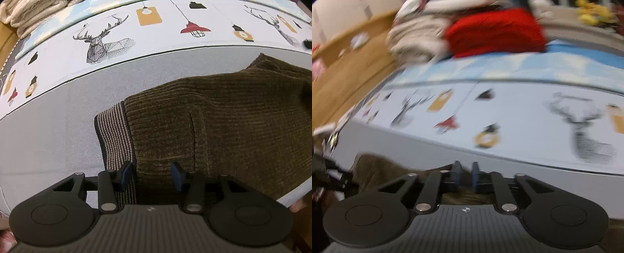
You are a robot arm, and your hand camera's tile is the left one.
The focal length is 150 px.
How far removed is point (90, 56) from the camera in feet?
0.957

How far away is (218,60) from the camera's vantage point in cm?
24.1

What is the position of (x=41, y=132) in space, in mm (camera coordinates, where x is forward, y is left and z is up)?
(252, 243, -6)

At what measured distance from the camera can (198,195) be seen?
0.070 meters

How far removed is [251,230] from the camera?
37 mm

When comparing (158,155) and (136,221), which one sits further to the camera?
(158,155)

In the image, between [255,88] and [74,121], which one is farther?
[74,121]

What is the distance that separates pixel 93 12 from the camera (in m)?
0.371

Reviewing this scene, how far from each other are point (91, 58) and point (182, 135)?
0.282m

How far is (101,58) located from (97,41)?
7.9cm

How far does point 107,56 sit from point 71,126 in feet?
0.549

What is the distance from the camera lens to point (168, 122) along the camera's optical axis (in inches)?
5.64

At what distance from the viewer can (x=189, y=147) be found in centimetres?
13.9

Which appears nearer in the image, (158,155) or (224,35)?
(158,155)

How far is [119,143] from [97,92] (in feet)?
0.478

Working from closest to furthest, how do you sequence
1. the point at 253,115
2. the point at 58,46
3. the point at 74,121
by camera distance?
the point at 253,115 → the point at 74,121 → the point at 58,46

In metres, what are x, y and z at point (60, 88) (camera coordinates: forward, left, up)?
(0.278, 0.211, 0.097)

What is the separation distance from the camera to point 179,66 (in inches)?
9.70

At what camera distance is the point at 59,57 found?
0.319 m

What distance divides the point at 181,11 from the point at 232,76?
32.3 cm

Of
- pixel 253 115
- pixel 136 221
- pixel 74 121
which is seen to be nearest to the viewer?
pixel 136 221

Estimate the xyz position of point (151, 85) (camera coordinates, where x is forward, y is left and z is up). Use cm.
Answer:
(24.1, 0.1, 7.5)

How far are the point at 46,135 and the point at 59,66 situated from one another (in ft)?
0.635
